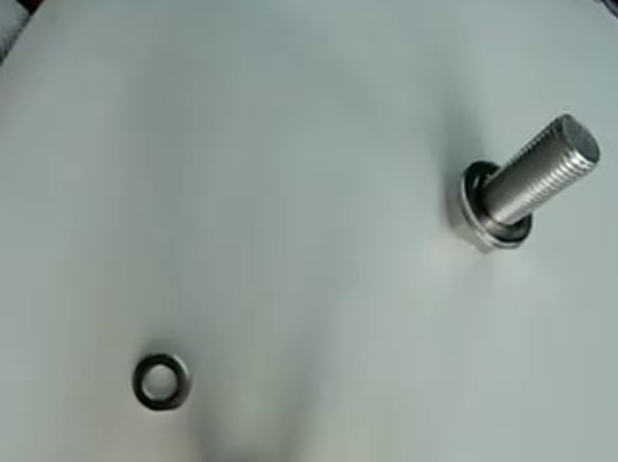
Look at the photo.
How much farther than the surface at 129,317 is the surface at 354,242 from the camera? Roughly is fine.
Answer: 1 inch
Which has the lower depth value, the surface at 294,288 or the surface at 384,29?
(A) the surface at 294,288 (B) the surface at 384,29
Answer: A
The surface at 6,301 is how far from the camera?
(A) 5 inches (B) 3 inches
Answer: A
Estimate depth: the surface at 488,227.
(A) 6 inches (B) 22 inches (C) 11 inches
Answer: A
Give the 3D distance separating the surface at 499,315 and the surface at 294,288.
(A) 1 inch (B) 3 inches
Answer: B
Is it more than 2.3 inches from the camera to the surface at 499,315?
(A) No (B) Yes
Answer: B
